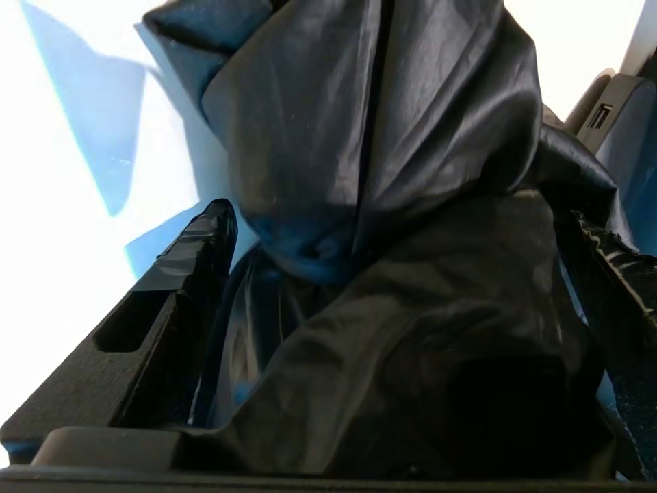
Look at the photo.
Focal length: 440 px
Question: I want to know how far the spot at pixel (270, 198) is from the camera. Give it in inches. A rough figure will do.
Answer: 3 in.

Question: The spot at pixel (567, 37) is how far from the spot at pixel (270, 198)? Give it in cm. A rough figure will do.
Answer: 17 cm.

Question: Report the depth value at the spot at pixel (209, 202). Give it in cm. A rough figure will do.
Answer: 14 cm.

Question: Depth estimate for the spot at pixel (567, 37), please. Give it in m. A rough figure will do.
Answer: 0.18 m.

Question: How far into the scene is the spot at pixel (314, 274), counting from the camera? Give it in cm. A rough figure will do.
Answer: 10 cm.

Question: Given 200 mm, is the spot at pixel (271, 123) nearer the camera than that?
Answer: Yes.

